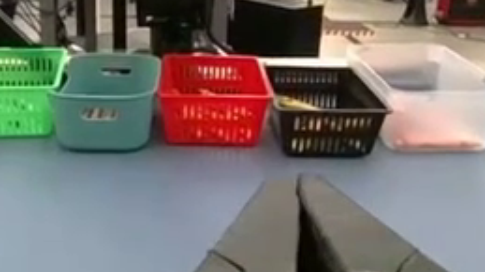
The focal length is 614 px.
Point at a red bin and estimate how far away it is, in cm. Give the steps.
Position in the image: (212, 98)
Opposite edges: (158, 99), (270, 99)
Size in pixels = 270 - 158 = 112 px
Physical size: about 10.8 cm
Depth = focal length * physical size / size in pixels = 614 * 10.8 / 112 = 59.2 cm
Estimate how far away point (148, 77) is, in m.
0.699
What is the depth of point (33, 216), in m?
0.458
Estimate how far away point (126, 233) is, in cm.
44.1
